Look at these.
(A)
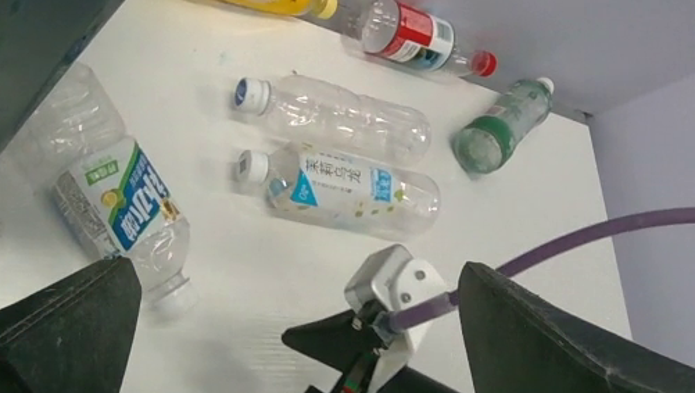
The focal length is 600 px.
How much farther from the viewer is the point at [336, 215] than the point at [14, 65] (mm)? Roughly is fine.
around 309 mm
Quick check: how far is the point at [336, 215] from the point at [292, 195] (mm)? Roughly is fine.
around 58 mm
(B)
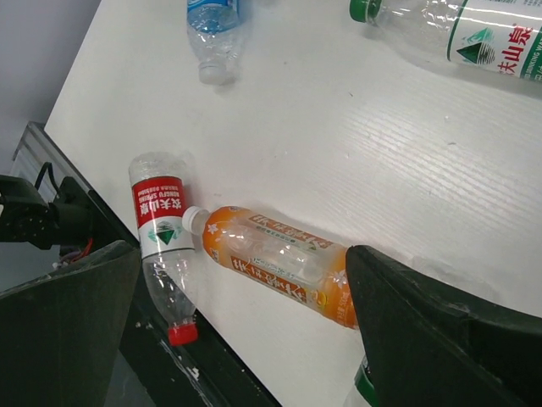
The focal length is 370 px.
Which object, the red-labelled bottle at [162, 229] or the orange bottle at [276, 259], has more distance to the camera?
the red-labelled bottle
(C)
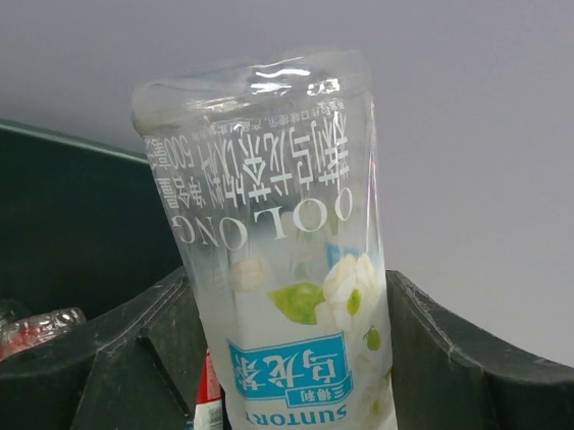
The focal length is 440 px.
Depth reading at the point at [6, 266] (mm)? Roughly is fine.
around 411 mm
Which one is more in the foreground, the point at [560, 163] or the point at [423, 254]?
the point at [560, 163]
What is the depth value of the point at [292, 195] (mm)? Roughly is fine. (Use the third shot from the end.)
around 525 mm
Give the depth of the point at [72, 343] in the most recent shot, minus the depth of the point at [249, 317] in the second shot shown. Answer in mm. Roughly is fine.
-325 mm
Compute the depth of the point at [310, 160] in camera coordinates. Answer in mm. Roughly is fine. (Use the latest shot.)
around 102 mm
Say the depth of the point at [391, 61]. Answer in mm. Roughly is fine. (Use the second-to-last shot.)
around 359 mm
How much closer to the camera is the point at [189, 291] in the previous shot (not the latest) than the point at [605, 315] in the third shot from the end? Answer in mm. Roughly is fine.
445 mm
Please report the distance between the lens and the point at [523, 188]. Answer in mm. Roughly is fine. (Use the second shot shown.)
around 299 mm
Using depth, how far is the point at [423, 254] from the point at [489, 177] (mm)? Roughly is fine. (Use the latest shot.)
around 105 mm
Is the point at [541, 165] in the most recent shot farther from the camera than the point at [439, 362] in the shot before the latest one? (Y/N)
Y
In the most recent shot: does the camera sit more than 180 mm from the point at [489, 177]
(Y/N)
Y
